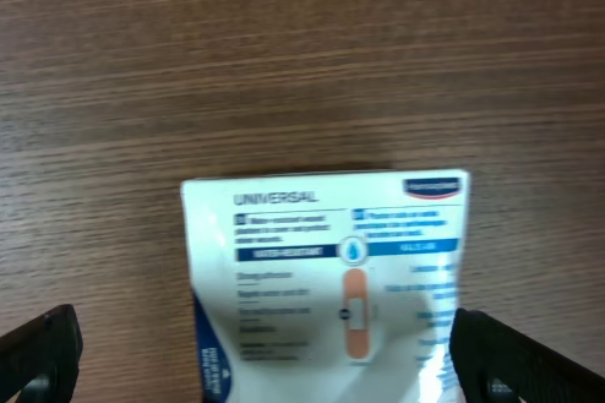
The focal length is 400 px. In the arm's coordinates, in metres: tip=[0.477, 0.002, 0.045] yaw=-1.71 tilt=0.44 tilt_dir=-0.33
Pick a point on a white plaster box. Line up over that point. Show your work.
White plaster box: at (328, 273)
Spot straight below the gripper: (271, 309)
Gap right in the picture ~ 0.016 m
Gap up in the picture ~ 0.010 m
Picture right, in the arm's axes = (cos(yaw), sin(yaw)) = (cos(-1.71), sin(-1.71)) = (-0.139, -0.990)
Picture up, in the arm's axes = (-sin(yaw), cos(yaw)) = (0.990, -0.139)
Move = gap right * picture right + gap up * picture up = 0.016 * (-0.139, -0.990) + 0.010 * (0.990, -0.139) = (0.008, -0.017) m
Target = tip + move = (0.477, 0.002) + (0.008, -0.017) = (0.485, -0.015) m
Length of the move = sqrt(0.008**2 + (-0.017)**2) = 0.019 m
Lined up before moving (within 0.02 m)? 0.019 < 0.02, so yes
